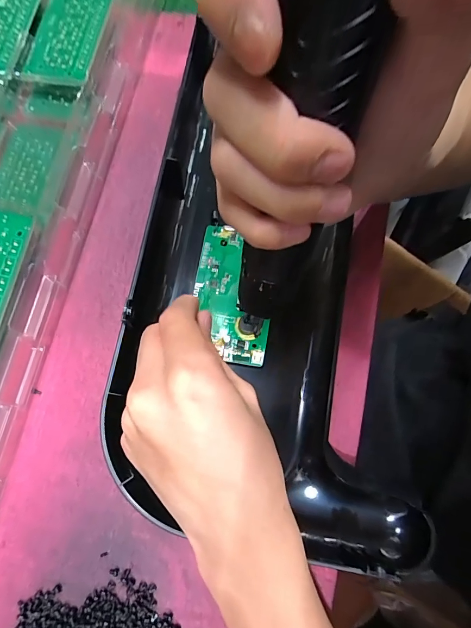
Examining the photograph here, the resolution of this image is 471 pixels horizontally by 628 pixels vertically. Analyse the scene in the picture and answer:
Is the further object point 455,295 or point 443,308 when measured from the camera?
point 455,295

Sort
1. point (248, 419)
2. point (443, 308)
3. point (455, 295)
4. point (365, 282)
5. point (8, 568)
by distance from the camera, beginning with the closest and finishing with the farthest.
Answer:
point (248, 419), point (8, 568), point (365, 282), point (443, 308), point (455, 295)

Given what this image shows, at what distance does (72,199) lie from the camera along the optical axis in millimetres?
297

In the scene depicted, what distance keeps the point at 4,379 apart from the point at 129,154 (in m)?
0.22

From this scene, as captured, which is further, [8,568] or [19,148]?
[19,148]

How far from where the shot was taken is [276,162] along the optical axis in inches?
4.98

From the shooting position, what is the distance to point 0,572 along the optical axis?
19.4cm

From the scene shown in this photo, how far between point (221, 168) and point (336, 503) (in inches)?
8.16

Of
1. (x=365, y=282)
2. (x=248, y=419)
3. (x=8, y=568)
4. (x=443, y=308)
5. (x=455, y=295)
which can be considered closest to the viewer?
(x=248, y=419)

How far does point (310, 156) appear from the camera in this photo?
12.5 centimetres

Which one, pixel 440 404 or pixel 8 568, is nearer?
pixel 8 568

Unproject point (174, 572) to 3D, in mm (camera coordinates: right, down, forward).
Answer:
(-41, 172, 200)

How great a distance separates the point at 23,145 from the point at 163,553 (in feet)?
1.13

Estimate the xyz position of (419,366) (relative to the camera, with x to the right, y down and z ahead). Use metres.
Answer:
(0.208, 0.069, 0.417)

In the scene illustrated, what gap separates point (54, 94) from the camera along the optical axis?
1.125ft

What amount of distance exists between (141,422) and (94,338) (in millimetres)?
142

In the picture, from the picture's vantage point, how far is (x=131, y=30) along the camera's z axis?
0.38 metres

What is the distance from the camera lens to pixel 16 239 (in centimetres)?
26.8

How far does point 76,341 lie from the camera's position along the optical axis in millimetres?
263

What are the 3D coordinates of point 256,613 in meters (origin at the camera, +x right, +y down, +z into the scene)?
(0.010, 0.139, 0.139)

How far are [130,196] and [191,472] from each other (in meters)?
0.25

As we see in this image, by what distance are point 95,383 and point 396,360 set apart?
34.8cm

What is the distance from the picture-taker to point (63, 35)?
0.35 m
